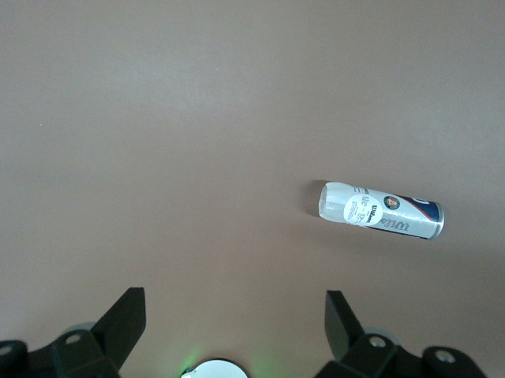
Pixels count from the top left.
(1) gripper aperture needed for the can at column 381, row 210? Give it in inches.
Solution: Around 2.7 in, I'd say.
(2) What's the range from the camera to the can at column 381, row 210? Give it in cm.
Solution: 54.8 cm or so.
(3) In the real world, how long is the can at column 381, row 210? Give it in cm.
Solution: 22.5 cm or so.
